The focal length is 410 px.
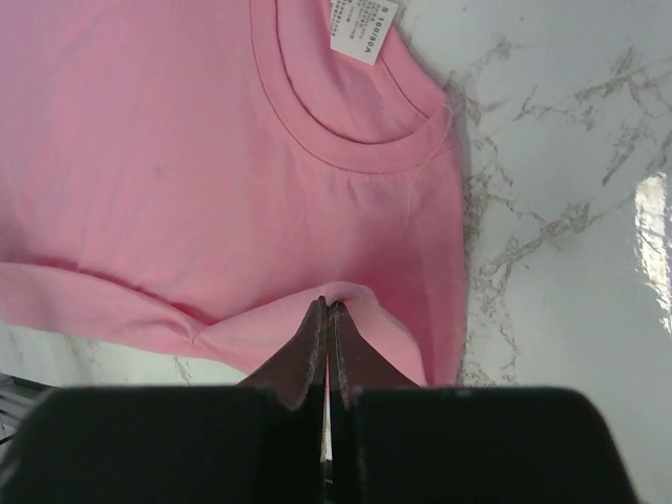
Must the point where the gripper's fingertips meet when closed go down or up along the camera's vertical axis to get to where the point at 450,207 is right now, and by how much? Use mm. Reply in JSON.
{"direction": "up", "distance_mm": 44}

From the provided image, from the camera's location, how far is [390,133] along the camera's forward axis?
221 millimetres

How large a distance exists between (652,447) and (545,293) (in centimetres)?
8.4

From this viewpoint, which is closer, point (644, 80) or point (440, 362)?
point (644, 80)

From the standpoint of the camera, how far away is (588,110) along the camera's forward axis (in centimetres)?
17.3

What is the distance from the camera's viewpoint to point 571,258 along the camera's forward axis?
0.618 feet

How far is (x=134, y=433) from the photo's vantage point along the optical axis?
0.105ft

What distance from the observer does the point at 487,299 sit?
213mm

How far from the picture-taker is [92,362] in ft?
1.552

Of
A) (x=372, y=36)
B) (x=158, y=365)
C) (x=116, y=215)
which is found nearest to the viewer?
(x=372, y=36)

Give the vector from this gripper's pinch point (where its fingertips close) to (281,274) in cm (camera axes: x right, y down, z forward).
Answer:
(-3.4, -0.6, 13.3)

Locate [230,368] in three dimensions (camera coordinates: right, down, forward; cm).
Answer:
(-8.5, 9.5, 33.8)

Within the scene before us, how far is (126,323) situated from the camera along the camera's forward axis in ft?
1.290

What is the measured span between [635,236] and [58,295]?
512mm

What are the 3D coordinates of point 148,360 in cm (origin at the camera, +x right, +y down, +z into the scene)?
(-18.4, 10.7, 40.6)

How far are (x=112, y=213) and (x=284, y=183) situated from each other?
204mm

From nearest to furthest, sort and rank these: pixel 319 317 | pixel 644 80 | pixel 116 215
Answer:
pixel 319 317, pixel 644 80, pixel 116 215

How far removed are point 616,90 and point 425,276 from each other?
4.66 inches

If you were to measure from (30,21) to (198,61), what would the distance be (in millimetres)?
236

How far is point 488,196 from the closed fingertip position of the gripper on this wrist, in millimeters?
106

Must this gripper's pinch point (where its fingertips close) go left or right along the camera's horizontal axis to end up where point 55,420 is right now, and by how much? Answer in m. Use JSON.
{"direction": "left", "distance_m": 0.021}

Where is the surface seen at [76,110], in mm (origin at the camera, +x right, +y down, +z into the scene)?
(-238, -132, 375)

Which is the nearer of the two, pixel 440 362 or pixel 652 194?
pixel 652 194

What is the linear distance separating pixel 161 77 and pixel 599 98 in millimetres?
284

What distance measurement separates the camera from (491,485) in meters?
0.030

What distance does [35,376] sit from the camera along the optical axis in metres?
0.580

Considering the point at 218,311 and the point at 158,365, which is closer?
the point at 218,311
